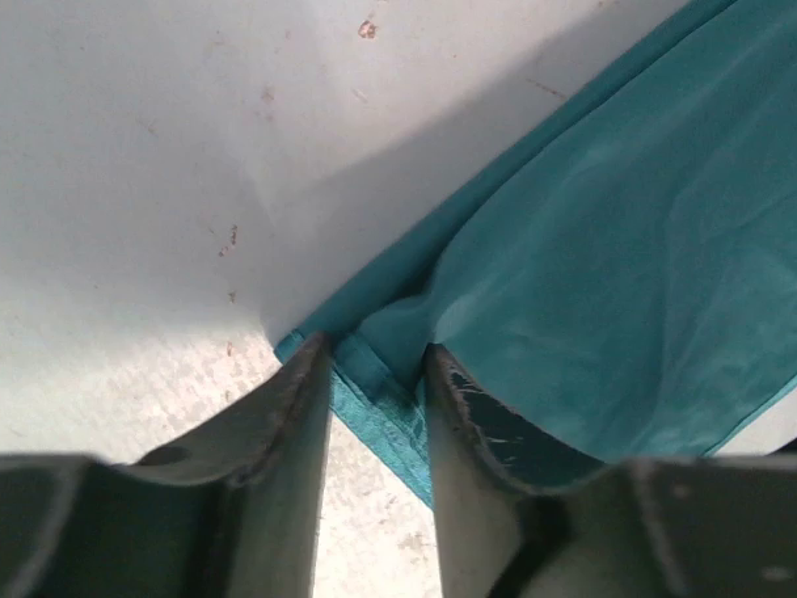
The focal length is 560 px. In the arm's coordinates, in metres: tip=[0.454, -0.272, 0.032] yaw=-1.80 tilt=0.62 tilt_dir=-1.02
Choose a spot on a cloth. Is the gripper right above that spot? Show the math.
Cloth: at (627, 276)
Going straight down, the gripper lands at: (358, 332)
Error right in the picture ~ 0.104 m
Error up in the picture ~ -0.005 m (measured parallel to the ground, though from here the point appears above the landing spot)
Picture right, in the arm's axes = (cos(yaw), sin(yaw)) = (cos(-1.80), sin(-1.80)) = (-0.227, -0.974)
Picture up, in the arm's axes = (-sin(yaw), cos(yaw)) = (0.974, -0.227)
Move = error right * picture right + error up * picture up = 0.104 * (-0.227, -0.974) + (-0.005) * (0.974, -0.227) = (-0.028, -0.100) m
Target = tip + move = (0.454, -0.272) + (-0.028, -0.100) = (0.426, -0.372) m
Length of the move = sqrt((-0.028)**2 + (-0.100)**2) = 0.104 m
Lined up (within 0.02 m)? 0.104 >= 0.02, so no
